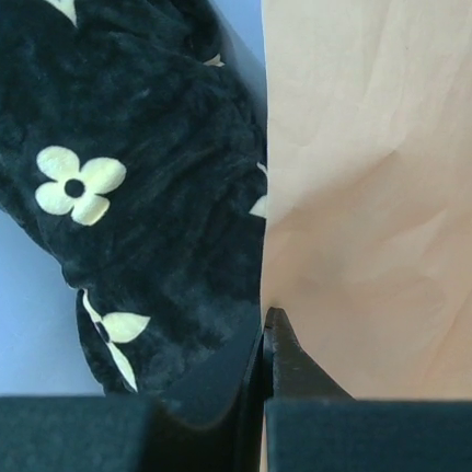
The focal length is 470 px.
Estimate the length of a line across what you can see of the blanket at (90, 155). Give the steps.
Actual span ≈ 34.0 cm
Edges: (16, 222), (219, 41)
Span in the image = √((219 − 16)² + (222 − 41)²) = 272 px
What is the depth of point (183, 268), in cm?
52.1
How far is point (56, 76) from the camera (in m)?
0.494
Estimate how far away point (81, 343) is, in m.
0.664
